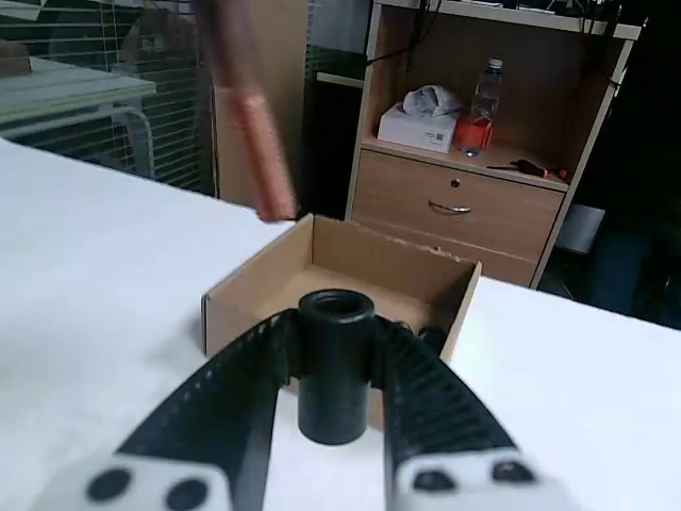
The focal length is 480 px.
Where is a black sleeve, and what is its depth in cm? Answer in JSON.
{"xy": [335, 363], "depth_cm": 12.3}
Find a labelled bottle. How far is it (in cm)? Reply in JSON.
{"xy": [481, 106], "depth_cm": 115.8}
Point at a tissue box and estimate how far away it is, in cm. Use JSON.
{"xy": [420, 132], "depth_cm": 119.7}
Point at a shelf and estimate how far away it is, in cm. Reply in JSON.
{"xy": [468, 160], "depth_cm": 116.9}
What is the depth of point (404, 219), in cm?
125.0
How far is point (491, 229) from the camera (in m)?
1.185
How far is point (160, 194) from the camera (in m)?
0.534
